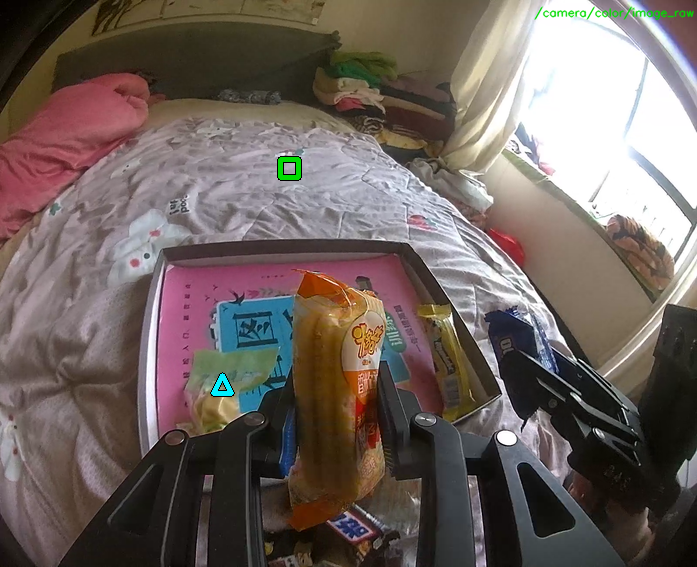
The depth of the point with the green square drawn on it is 0.53 metres.
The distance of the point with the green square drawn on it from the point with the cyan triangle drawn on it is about 0.50 metres.
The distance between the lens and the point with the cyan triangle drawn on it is 0.17 metres.
